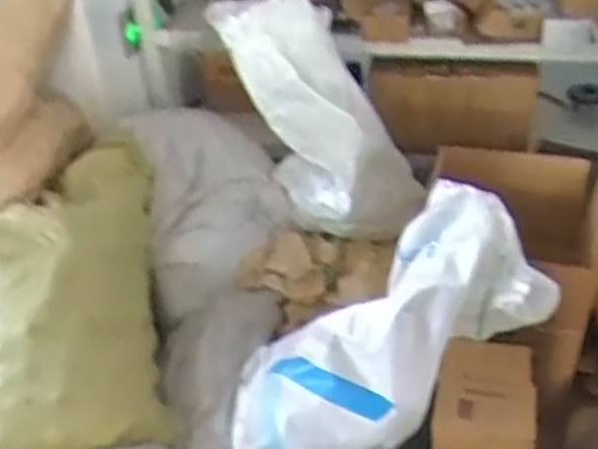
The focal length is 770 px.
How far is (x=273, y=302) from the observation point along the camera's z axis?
179.4 cm

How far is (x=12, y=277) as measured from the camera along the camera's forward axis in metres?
1.598

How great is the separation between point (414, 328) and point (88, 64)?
1149 mm

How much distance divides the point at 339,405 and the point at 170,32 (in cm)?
129.8

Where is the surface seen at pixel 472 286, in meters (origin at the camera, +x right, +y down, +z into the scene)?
(0.278, 0.099, 1.218)

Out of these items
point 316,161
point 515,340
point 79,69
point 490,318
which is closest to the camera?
point 490,318

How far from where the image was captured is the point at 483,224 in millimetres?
1196

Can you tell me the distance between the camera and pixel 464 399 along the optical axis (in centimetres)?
136.4

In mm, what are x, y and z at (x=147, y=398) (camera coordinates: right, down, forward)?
(-329, 377, 1659)

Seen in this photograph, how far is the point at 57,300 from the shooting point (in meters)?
1.598

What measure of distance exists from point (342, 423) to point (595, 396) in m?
0.590

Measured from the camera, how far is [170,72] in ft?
7.265

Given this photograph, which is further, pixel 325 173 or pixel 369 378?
pixel 325 173

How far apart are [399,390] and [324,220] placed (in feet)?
1.798

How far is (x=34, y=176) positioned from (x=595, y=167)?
1.284 m

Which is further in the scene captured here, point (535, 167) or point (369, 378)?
point (535, 167)

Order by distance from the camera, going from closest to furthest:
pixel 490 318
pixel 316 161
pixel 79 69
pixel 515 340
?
pixel 490 318
pixel 515 340
pixel 316 161
pixel 79 69

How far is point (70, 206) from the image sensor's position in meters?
1.802

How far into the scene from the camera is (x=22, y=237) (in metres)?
1.646

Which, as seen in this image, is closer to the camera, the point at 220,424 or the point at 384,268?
the point at 220,424

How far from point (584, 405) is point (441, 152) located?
63.4cm

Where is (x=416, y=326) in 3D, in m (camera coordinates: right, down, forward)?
(0.196, 0.171, 1.277)

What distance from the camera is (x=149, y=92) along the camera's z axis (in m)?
2.125
